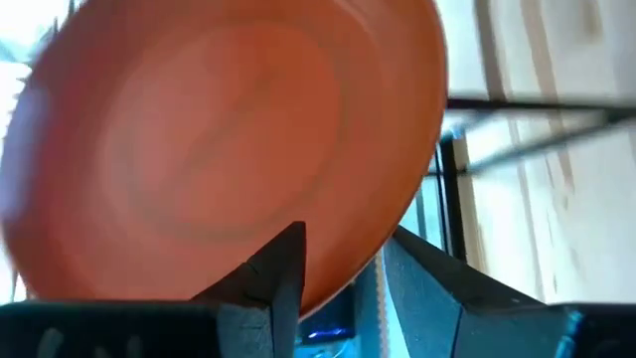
Measured along the approach axis, the fingertips are short of the orange-red plate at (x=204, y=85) by seventy-three millimetres.
The lateral and vertical move bringing the gripper in line with the orange-red plate is sixty-nine millimetres left and forty-six millimetres up.
